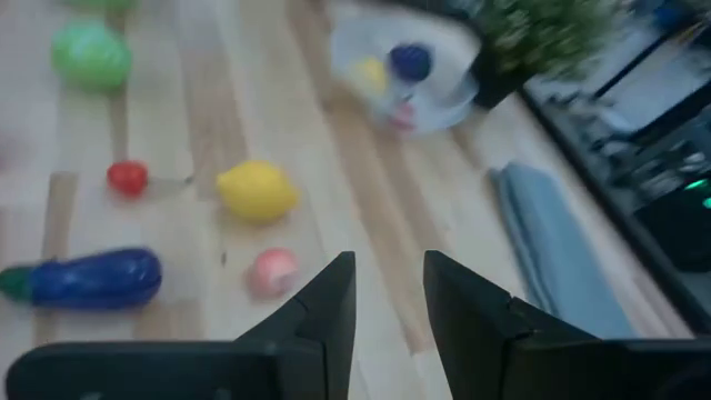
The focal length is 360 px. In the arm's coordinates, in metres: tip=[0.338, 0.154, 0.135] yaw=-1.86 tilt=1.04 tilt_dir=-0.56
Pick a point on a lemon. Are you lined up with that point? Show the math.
Lemon: at (258, 190)
Going straight down, the gripper lands at: (272, 363)
Error right in the picture ~ -0.032 m
Error up in the picture ~ 0.103 m
Picture right, in the arm's axes = (cos(yaw), sin(yaw)) = (cos(-1.86), sin(-1.86)) = (-0.285, -0.958)
Picture up, in the arm's axes = (-sin(yaw), cos(yaw)) = (0.958, -0.285)
Move = error right * picture right + error up * picture up = -0.032 * (-0.285, -0.958) + 0.103 * (0.958, -0.285) = (0.108, 0.001) m
New position = tip + move = (0.338, 0.154) + (0.108, 0.001) = (0.446, 0.155) m
Length of the move = sqrt(0.108**2 + 0.001**2) = 0.108 m
Lined up (within 0.02 m)? 0.108 >= 0.02, so no
